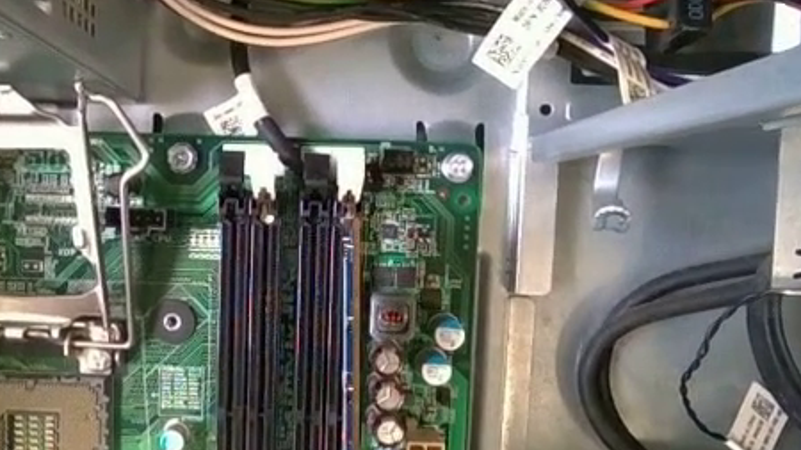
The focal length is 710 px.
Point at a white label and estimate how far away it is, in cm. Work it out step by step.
Pixel: (536, 18)
Edge pixels: (499, 18), (543, 52)
Size in the image = sqrt((543 - 499)**2 + (52 - 18)**2) = 56 px
Real size ~ 1.2 cm
Depth = focal length * real size / size in the image = 710 * 1.2 / 56 = 15.2 cm
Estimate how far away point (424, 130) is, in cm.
19.1
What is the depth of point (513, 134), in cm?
19.1
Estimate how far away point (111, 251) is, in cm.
18.3
